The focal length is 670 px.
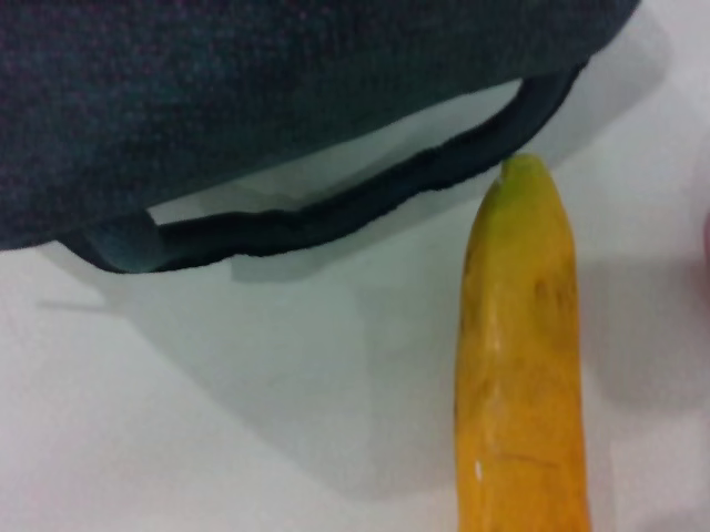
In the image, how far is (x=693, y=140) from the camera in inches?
9.62

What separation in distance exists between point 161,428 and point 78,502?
0.032 m

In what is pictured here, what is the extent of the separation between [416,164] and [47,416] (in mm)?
147

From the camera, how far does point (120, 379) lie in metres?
0.220

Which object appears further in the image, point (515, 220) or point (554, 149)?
point (554, 149)

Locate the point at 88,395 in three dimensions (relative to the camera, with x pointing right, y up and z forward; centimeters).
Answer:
(-8.9, -4.1, 21.9)

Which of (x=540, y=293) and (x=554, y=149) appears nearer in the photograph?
(x=540, y=293)

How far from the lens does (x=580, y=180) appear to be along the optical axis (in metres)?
0.240

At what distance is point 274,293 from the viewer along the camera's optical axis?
0.750 feet

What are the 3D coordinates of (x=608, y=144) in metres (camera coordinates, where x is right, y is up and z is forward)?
(0.089, 0.045, 0.244)

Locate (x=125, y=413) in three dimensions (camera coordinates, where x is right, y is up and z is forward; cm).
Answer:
(-7.6, -4.7, 21.7)

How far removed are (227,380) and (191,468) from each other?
29 millimetres

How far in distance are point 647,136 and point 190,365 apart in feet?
0.589

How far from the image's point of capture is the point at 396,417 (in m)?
0.216

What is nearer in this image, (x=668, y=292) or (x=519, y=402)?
(x=519, y=402)

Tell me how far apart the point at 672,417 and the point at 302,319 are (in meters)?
0.123

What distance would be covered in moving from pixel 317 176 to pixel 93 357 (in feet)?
0.317

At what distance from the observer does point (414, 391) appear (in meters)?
0.218

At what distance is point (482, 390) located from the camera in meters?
0.187

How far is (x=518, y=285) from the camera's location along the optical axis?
0.629ft

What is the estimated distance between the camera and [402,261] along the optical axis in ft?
0.759
